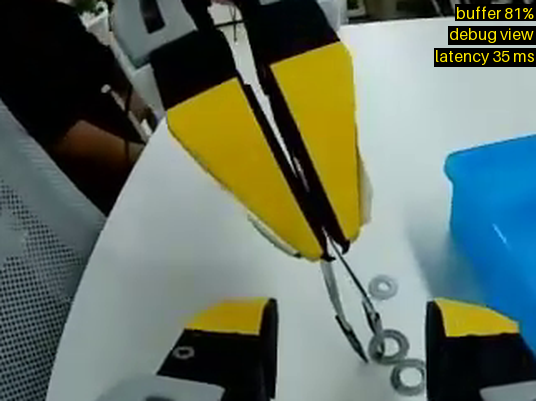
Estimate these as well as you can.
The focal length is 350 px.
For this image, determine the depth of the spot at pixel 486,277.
Roughly 15.0 cm from the viewpoint.
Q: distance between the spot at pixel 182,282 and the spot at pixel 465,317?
Close to 17.5 cm.
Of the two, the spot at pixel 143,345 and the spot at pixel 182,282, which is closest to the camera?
The spot at pixel 143,345, by the look of it.
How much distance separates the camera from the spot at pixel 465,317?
Depth: 8.4 cm.
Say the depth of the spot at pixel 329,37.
Roughly 8.5 cm.
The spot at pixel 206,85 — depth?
It's 8.6 cm away.
